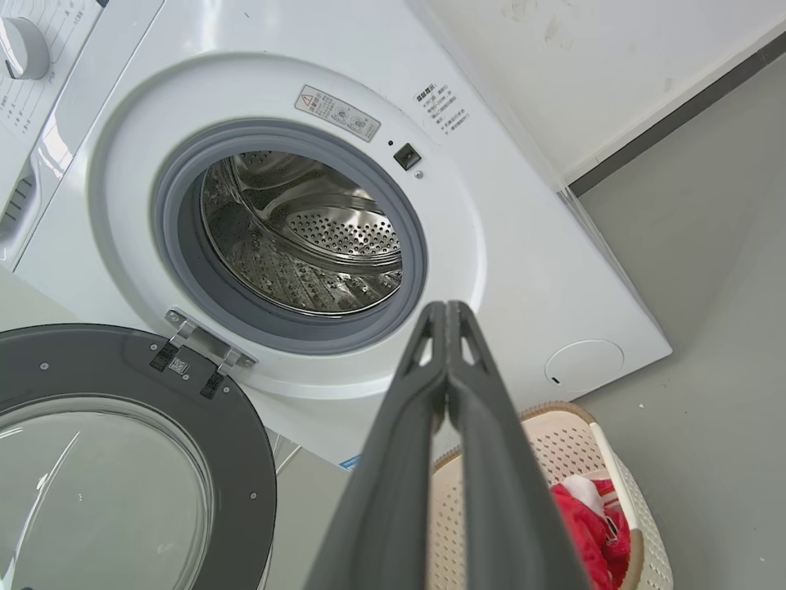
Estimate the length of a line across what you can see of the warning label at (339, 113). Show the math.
True size: about 8.1 cm
Edge pixels: (299, 95), (376, 131)
Size in pixels = sqrt((376 - 299)^2 + (131 - 95)^2) = 85 px
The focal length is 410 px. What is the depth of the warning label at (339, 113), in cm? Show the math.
Distance from the camera = focal length * true size / size in pixels = 410 * 8.1 / 85 = 39.1 cm
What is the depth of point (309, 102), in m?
0.406
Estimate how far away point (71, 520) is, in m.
0.436
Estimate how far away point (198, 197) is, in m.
0.509
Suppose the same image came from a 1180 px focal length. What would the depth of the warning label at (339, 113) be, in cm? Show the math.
Distance from the camera = focal length * true size / size in pixels = 1180 * 8.1 / 85 = 112.4 cm
